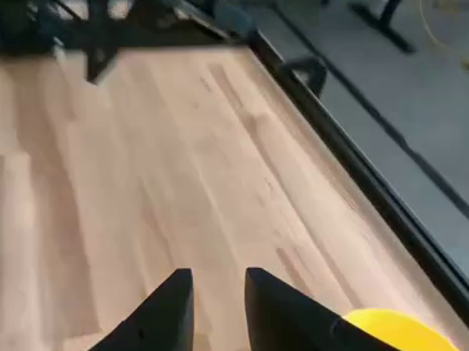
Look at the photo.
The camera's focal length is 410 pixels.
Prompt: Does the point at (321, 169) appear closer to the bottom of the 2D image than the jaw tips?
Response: No.

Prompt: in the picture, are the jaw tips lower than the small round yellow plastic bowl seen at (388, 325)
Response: No.

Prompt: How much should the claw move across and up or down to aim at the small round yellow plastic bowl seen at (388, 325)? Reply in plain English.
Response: Relative to where the gripper currently aims, the small round yellow plastic bowl lies 15.0 cm right and 14.0 cm down.

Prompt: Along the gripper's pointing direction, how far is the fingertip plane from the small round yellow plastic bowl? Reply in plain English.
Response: Ignoring sideways offset, the small round yellow plastic bowl is ahead of the fingertips along the gripper's axis by 17.6 cm.

